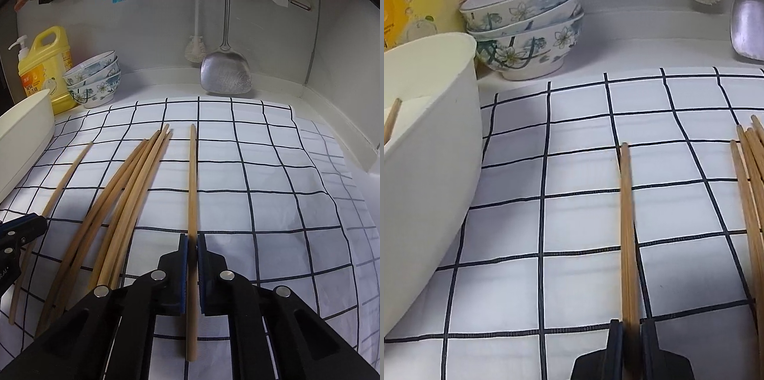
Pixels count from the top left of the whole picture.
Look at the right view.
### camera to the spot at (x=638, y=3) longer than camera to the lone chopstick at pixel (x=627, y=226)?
yep

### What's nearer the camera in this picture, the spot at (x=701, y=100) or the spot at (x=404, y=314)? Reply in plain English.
The spot at (x=404, y=314) is in front.

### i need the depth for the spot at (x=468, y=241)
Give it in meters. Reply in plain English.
About 0.165 m.

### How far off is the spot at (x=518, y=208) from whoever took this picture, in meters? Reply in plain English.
0.176 m, roughly.

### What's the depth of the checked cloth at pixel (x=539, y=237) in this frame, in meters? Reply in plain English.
It's about 0.160 m away.

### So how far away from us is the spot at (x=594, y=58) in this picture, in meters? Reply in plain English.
Close to 0.330 m.

